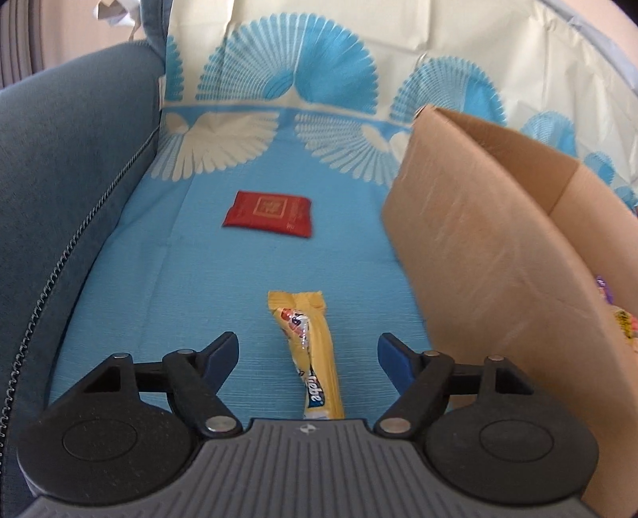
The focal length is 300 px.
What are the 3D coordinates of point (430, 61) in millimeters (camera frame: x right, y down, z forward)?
(201, -344, 378)

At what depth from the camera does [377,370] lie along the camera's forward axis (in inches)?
7.48

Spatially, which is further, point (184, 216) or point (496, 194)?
point (184, 216)

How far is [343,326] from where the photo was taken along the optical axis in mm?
212

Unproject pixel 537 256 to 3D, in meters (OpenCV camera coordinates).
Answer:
(0.108, -0.005, 0.110)

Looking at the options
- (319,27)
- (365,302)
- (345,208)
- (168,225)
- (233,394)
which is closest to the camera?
(233,394)

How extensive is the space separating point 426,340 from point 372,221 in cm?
13.8

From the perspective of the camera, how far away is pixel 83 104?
0.175 m

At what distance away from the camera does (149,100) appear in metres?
0.298

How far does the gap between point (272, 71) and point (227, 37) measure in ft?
0.302

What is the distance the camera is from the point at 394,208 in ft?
0.888

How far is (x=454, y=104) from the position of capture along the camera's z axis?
1.399 ft

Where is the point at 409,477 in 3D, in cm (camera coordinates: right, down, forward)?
(1.8, 3.9, 4.2)

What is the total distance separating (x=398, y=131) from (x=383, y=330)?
0.355 m

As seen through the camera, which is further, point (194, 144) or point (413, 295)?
point (194, 144)

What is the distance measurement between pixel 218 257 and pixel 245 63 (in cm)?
31.2

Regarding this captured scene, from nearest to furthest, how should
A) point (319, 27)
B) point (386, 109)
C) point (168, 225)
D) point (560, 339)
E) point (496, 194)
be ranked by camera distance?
point (560, 339) < point (496, 194) < point (168, 225) < point (319, 27) < point (386, 109)

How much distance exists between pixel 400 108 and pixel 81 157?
44.5 cm

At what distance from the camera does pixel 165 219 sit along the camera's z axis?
0.265 meters

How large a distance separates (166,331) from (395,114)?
1.462 ft

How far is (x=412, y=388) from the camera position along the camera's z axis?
0.076 meters

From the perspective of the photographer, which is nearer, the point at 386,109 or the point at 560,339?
the point at 560,339

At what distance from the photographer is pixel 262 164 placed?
34.9cm
